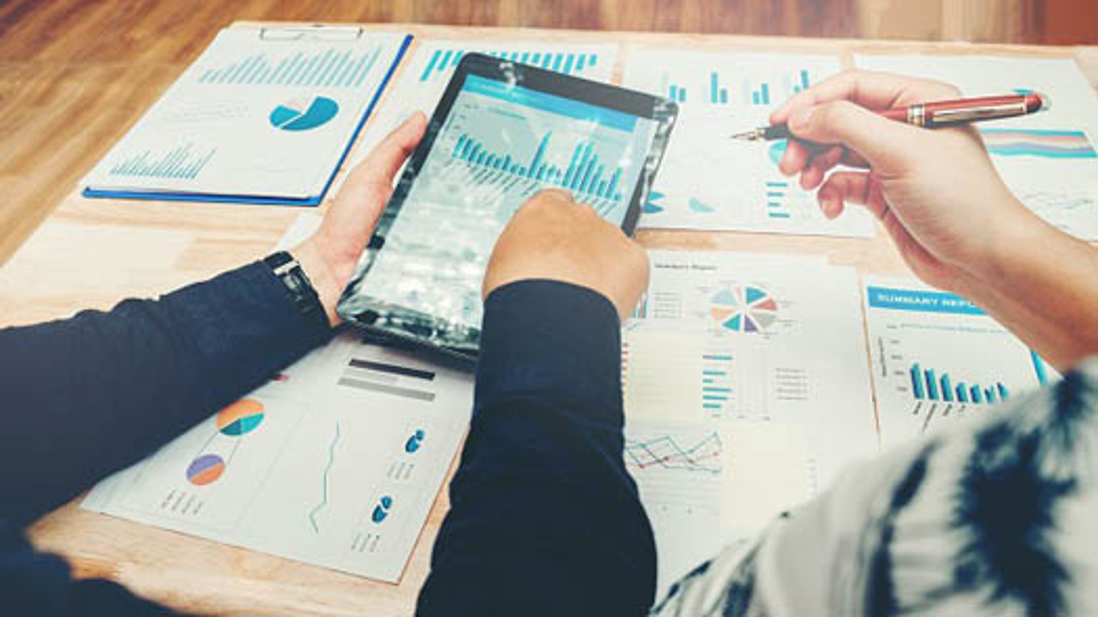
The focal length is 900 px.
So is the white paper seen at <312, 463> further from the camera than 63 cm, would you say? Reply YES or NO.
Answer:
NO
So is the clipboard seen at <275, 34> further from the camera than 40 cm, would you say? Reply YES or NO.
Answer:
YES
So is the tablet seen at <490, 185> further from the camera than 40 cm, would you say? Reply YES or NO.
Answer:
YES
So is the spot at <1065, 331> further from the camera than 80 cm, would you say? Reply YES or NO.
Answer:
NO
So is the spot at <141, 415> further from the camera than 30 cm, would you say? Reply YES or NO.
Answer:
YES
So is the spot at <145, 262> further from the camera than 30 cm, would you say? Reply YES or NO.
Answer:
YES
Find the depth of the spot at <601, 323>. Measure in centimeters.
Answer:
39.7 cm
